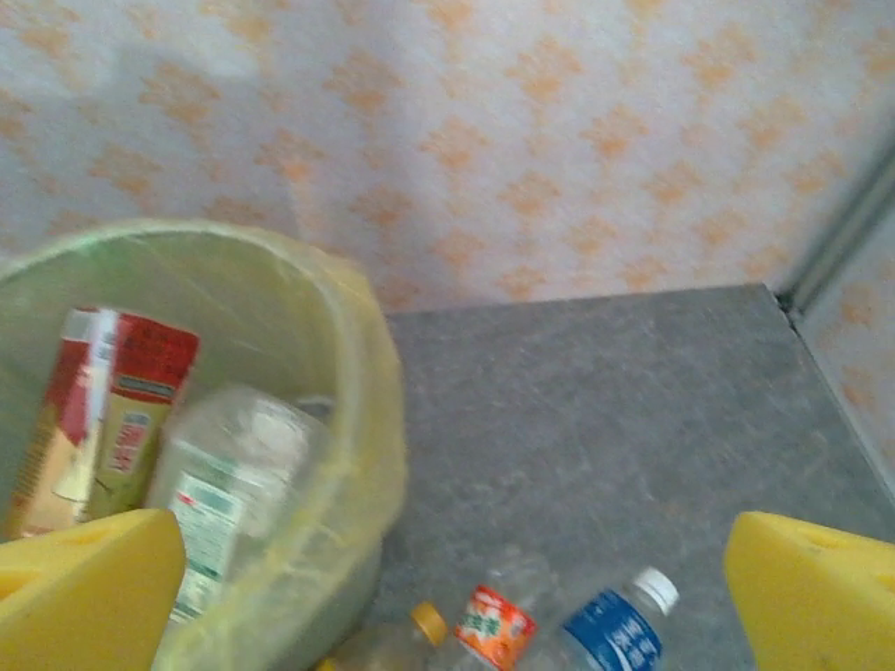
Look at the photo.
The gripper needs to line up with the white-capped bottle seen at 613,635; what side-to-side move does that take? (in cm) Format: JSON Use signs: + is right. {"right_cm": 11.4}
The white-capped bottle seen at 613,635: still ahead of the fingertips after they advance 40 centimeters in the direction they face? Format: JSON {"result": false}
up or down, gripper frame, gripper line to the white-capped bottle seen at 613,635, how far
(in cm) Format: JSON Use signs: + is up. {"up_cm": -29.4}
